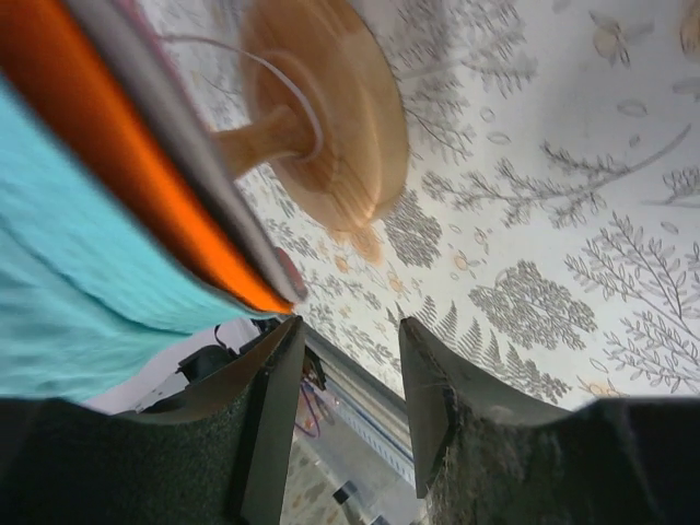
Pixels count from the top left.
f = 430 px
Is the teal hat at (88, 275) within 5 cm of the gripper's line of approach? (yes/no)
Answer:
No.
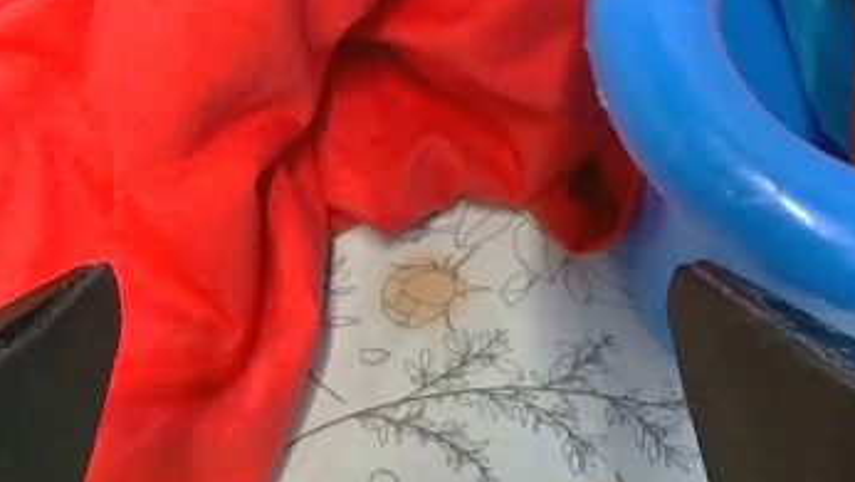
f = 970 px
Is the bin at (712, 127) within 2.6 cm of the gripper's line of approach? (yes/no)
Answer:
No.
